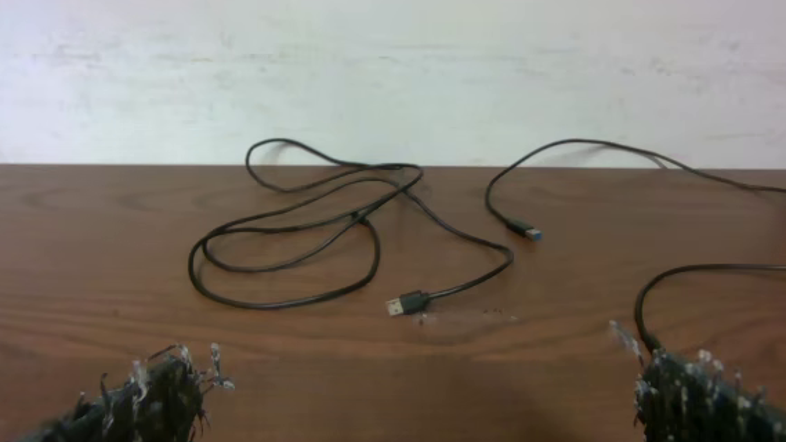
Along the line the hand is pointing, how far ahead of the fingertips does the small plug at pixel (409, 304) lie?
228 mm
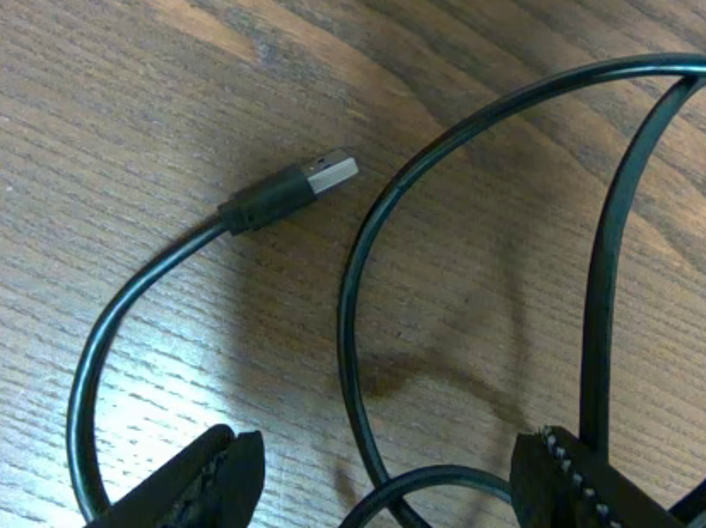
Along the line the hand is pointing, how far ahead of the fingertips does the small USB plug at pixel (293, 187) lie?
64 mm
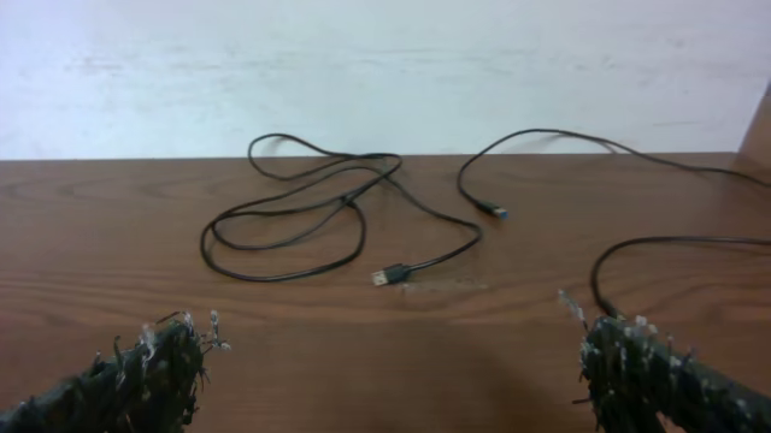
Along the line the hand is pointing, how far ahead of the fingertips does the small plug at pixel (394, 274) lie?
228 mm
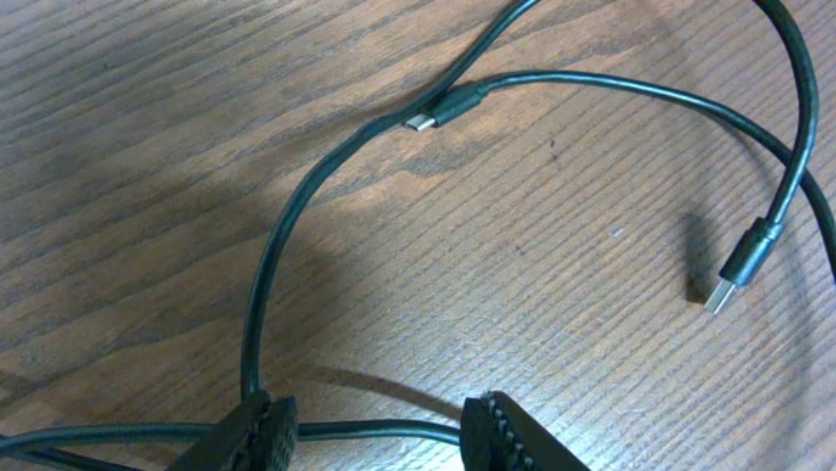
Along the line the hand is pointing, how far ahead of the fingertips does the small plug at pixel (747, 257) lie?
69 mm
